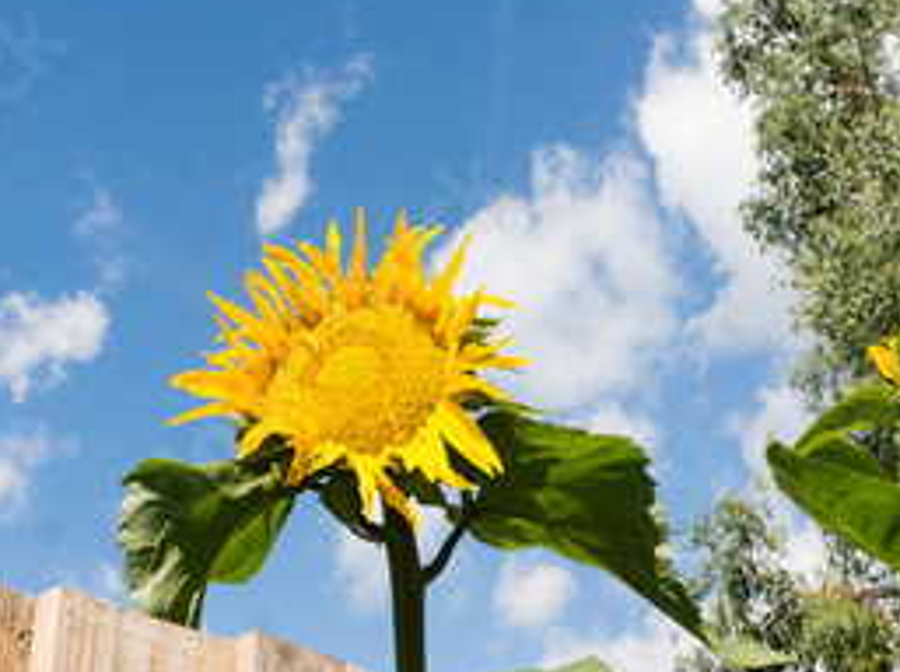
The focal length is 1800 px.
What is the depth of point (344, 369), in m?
0.952
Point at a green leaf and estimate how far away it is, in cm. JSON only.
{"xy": [590, 516], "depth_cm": 98.7}
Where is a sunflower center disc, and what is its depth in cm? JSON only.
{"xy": [362, 379], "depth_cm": 94.0}
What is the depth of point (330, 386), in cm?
94.2
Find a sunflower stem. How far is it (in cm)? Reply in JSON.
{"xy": [407, 600], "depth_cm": 98.7}
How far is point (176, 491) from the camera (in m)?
0.967
